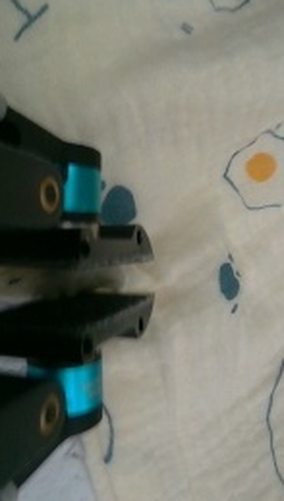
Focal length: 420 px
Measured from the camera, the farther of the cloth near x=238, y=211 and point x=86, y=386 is the cloth near x=238, y=211.
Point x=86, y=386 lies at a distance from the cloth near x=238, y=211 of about 2.8 inches.
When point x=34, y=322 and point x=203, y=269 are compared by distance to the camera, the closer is point x=34, y=322.
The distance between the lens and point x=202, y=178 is 4.6 inches.
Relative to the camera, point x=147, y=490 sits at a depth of 4.6 inches.
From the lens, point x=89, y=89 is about 3.8 inches away.
